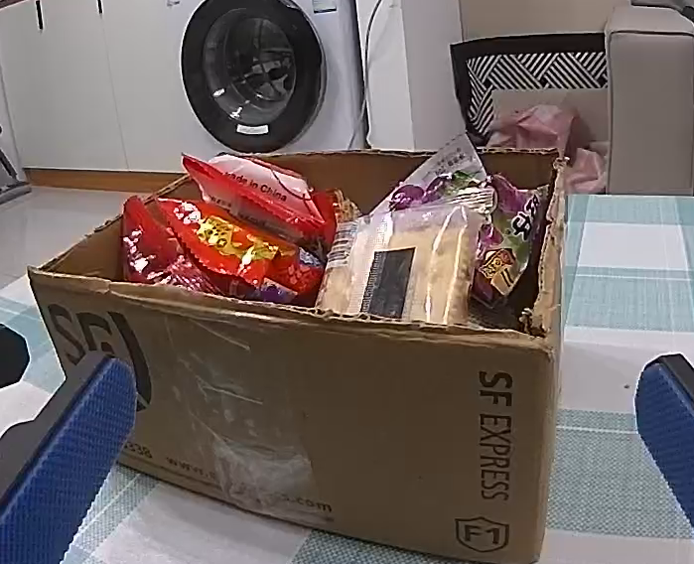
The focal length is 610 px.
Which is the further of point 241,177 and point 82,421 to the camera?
point 241,177

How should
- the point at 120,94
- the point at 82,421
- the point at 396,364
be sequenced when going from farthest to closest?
1. the point at 120,94
2. the point at 396,364
3. the point at 82,421

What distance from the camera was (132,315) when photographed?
21.6 cm

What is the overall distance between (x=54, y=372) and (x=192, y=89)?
1.812 m

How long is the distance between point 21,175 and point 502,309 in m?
3.284

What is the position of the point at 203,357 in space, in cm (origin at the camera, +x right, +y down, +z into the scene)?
(-5.0, 2.7, 20.9)

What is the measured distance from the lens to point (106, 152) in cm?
255.6

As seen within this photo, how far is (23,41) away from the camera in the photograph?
98.23 inches

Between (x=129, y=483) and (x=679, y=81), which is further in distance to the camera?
(x=679, y=81)

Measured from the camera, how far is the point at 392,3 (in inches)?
72.10

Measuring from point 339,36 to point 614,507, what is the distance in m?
1.780

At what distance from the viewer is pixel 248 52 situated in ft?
6.472

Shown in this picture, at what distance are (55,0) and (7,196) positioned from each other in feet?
3.428

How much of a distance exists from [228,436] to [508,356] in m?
0.118

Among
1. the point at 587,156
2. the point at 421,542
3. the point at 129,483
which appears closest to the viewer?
the point at 421,542

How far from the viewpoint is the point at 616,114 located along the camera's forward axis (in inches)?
48.06

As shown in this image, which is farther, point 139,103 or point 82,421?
point 139,103

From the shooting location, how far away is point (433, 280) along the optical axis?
0.750 ft

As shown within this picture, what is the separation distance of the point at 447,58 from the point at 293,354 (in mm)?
2185

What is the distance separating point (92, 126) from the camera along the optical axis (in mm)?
2520

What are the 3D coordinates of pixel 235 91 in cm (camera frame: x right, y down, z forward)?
(-39.6, -65.6, 203.5)

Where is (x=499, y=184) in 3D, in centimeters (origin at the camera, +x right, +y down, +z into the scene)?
(6.9, -4.3, 26.5)

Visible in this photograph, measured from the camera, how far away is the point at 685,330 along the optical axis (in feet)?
1.074
